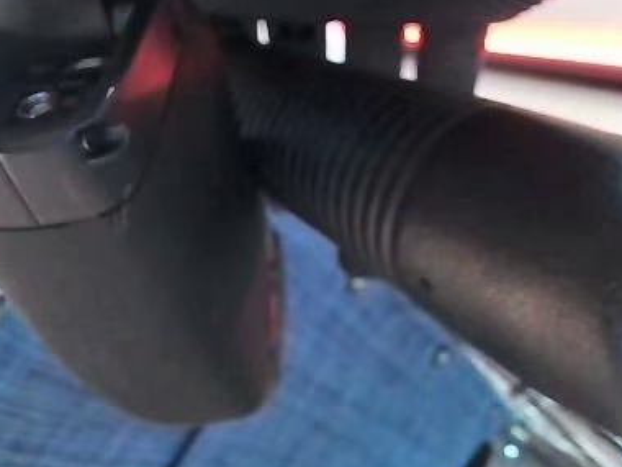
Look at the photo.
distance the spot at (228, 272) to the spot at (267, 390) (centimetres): 3
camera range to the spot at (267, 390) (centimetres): 10
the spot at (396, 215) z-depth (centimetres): 6
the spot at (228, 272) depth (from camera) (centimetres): 8
